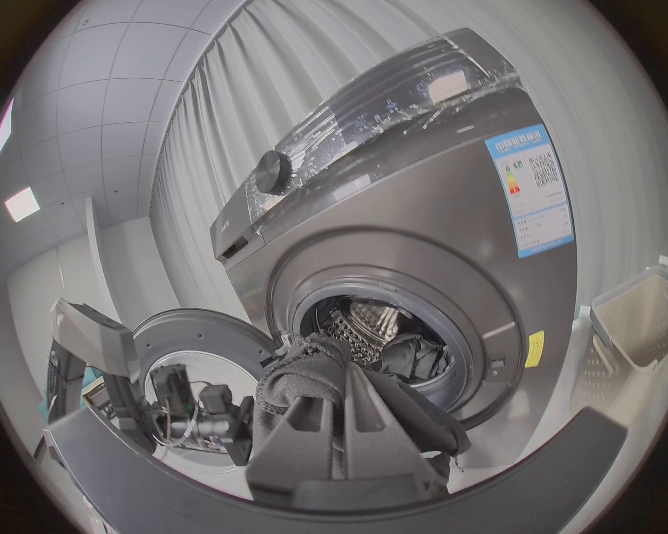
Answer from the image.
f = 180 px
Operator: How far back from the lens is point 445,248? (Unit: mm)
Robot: 165 millimetres.
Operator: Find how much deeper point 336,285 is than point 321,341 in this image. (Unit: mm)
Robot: 166 millimetres.
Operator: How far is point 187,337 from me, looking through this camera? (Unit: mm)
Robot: 284 millimetres.
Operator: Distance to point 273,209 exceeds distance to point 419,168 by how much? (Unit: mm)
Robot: 100 millimetres.
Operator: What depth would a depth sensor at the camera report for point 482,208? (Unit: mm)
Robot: 132 millimetres.
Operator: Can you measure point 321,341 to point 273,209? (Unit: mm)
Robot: 217 millimetres.
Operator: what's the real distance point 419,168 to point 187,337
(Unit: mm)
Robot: 461 millimetres.
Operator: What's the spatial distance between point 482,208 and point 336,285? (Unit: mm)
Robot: 195 millimetres.
